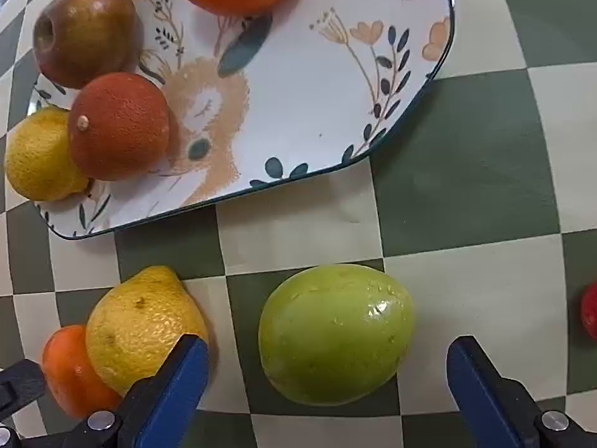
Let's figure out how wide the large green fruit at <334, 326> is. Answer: 5.4 cm
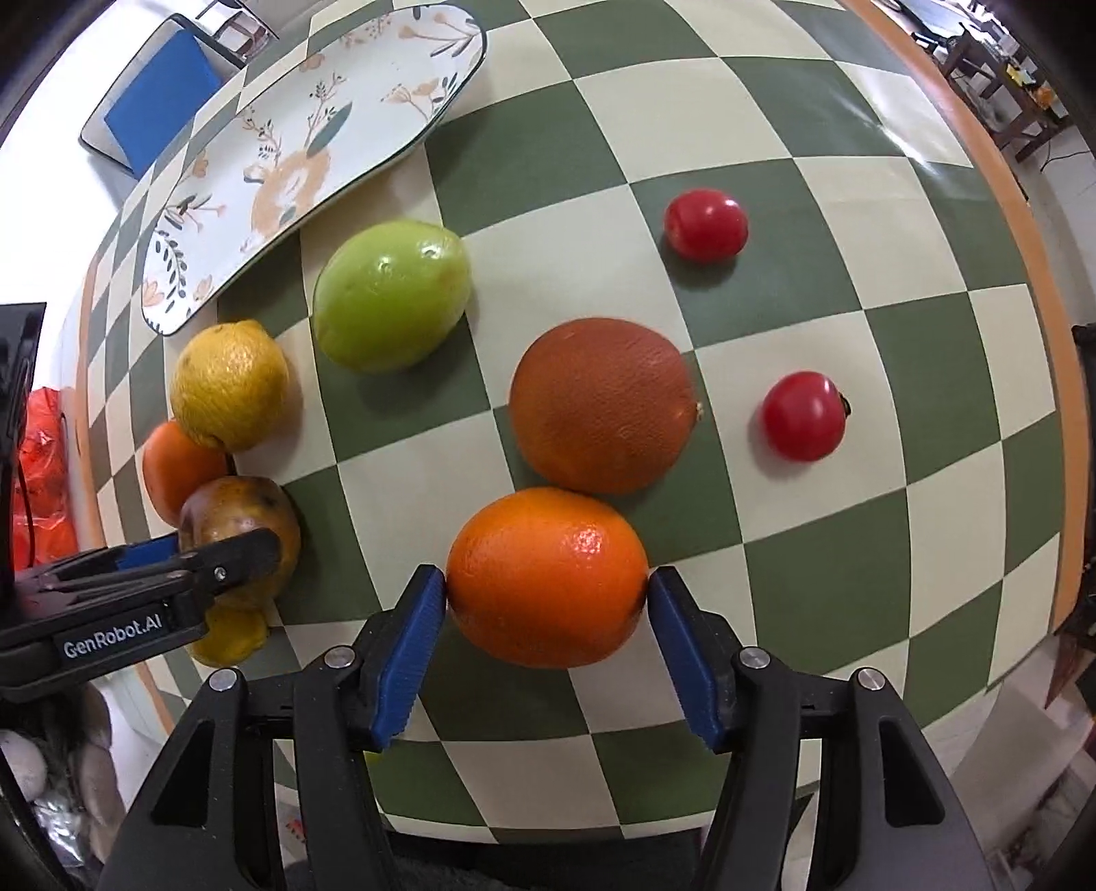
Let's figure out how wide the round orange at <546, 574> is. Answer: 5.4 cm
